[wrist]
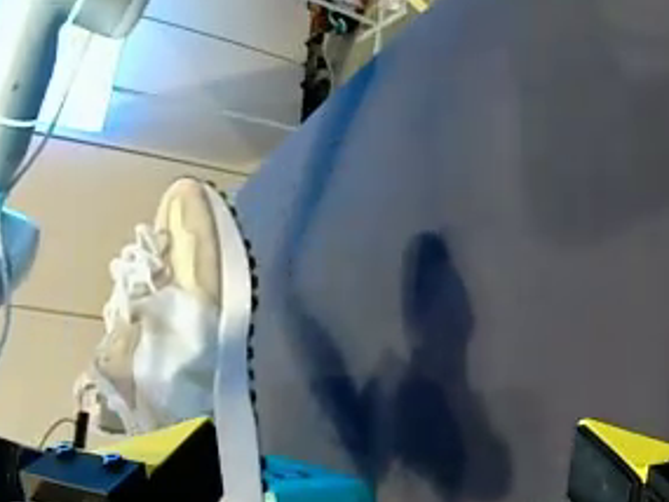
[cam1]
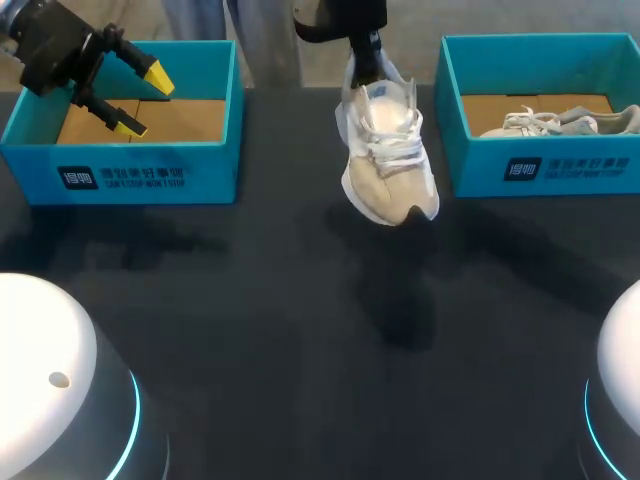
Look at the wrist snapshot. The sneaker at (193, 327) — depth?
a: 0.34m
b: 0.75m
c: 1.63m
a
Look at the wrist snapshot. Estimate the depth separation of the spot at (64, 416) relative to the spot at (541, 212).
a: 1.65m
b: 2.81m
a
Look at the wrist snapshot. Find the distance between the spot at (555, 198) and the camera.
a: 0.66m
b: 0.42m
b
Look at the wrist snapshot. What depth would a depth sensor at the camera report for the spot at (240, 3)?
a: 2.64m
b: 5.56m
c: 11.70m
a
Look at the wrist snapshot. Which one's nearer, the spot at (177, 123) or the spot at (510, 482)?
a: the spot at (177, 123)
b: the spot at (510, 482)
b
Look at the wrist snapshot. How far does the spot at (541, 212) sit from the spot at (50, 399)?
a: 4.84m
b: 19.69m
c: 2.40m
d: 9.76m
c
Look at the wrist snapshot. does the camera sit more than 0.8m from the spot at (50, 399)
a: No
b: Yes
b
